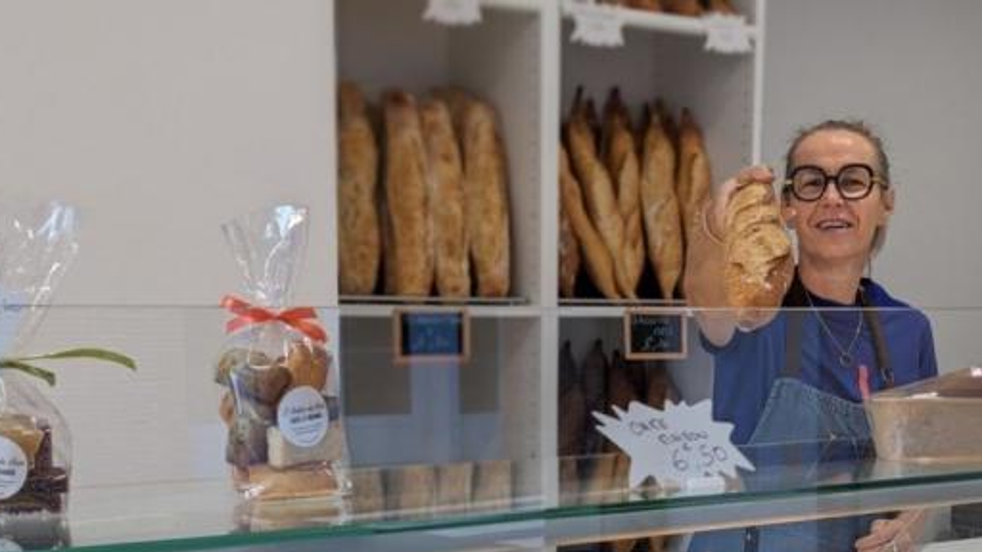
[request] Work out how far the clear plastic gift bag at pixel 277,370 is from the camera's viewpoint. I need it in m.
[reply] Roughly 1.871 m from the viewpoint.
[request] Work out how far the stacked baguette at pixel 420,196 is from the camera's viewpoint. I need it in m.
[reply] Roughly 3.686 m from the viewpoint.
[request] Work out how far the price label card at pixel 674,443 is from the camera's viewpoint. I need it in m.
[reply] Roughly 2.070 m from the viewpoint.
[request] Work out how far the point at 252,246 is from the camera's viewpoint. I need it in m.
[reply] Roughly 1.924 m from the viewpoint.
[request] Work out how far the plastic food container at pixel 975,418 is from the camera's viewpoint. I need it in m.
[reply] Roughly 2.123 m from the viewpoint.
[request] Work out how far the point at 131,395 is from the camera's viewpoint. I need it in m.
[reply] Roughly 1.916 m from the viewpoint.
